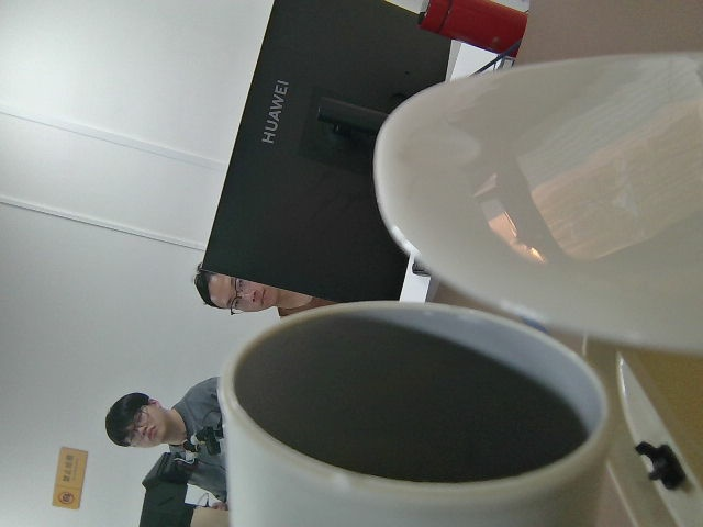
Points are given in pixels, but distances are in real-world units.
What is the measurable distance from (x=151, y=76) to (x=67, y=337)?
1.409 meters

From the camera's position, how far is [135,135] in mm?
2453

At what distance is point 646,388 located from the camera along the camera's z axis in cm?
16.8

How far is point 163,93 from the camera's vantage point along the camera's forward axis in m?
2.421

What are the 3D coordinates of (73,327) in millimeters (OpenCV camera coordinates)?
(-1459, 344, 2648)

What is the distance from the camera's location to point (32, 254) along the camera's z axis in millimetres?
2523

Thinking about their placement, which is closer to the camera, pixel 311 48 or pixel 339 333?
pixel 339 333

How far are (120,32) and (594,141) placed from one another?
8.740ft

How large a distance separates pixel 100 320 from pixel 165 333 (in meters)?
0.332

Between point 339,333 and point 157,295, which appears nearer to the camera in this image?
point 339,333

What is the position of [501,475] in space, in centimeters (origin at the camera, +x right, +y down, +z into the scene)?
(4.0, 5.8, 13.8)

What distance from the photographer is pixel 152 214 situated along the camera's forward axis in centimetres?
256.0

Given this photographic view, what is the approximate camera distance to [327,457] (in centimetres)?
14.5

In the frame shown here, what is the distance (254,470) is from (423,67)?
89.2 cm

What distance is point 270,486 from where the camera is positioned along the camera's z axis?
0.290 feet

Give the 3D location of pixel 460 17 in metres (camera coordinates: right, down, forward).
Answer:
(0.155, -0.352, 0.728)

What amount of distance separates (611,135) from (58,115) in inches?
108.08

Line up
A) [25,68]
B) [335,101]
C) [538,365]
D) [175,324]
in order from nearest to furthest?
[538,365]
[335,101]
[25,68]
[175,324]

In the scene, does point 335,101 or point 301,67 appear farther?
point 301,67

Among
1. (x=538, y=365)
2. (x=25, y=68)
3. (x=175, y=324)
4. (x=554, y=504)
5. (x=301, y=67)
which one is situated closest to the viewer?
(x=554, y=504)

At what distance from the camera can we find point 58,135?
2403 mm

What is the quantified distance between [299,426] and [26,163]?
2.797m

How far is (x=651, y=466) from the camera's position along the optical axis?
153mm
